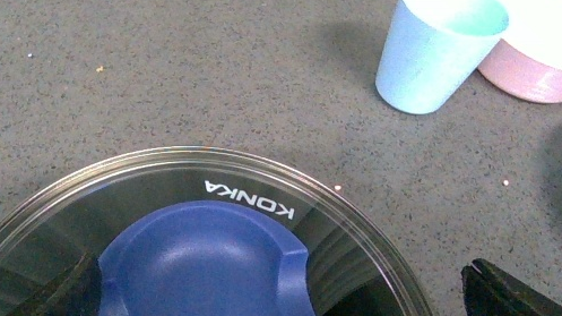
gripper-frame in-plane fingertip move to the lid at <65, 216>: left by 2.9 inches; down by 1.1 inches
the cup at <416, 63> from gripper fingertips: 10.3 inches
